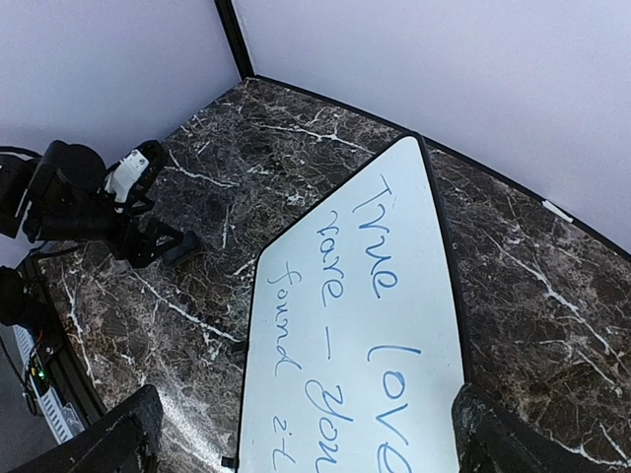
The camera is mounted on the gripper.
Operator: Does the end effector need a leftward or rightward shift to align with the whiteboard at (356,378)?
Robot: Horizontally, the whiteboard is offset from the gripper to the right.
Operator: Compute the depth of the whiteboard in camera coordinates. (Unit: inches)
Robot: The estimated depth of the whiteboard from the camera is 9.4 in.
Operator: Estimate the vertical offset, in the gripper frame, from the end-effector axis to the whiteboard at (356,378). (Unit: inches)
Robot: The TCP, moving up or down in the end effector's frame to center on the whiteboard at (356,378), needs to go 4.5 in down.
